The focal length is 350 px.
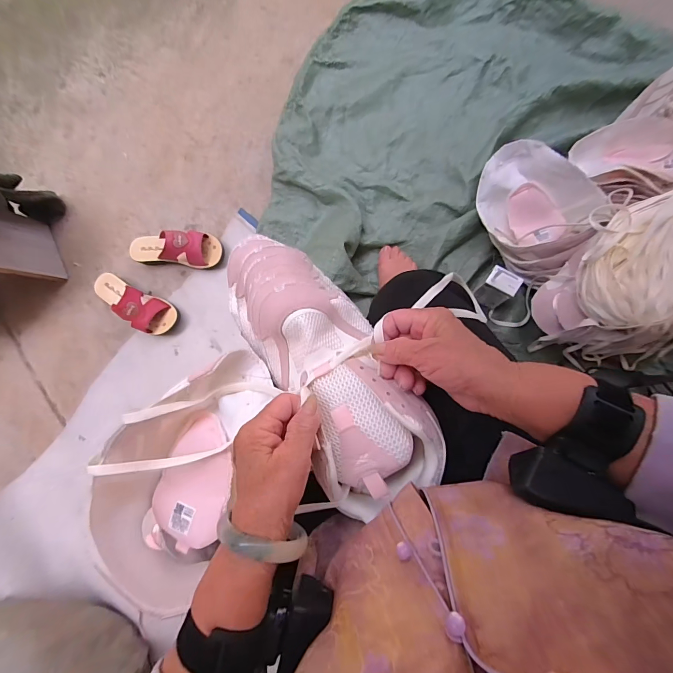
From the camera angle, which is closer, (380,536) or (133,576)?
(380,536)

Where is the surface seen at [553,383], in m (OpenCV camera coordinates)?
(0.150, 0.033, 0.239)

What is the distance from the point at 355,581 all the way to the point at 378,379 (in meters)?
0.15

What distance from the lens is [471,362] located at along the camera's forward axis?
252mm

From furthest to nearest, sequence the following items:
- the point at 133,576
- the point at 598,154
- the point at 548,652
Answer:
the point at 598,154 > the point at 133,576 > the point at 548,652

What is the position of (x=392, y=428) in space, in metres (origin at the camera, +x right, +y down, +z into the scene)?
(0.048, 0.078, 0.296)

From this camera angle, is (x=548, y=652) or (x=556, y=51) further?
(x=556, y=51)

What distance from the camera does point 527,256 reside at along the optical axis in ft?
2.16

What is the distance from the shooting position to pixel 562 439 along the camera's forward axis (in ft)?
0.79

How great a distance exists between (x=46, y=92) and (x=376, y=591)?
137.1 centimetres

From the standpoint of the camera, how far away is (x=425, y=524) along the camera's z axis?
0.23m

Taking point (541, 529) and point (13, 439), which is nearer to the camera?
point (541, 529)

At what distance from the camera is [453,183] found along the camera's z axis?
2.502 feet

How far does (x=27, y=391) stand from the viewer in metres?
0.88

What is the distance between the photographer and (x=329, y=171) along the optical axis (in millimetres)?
808

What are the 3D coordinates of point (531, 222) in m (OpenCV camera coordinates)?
(0.370, -0.217, 0.658)

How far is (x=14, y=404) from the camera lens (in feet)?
2.90

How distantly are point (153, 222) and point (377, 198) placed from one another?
1.840 feet

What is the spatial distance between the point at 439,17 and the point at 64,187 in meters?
1.03

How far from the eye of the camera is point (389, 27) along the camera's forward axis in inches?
33.03

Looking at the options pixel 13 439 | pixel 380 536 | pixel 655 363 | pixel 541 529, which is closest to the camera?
pixel 541 529

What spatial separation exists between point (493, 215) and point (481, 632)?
2.212ft

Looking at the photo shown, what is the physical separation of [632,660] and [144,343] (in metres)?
0.91
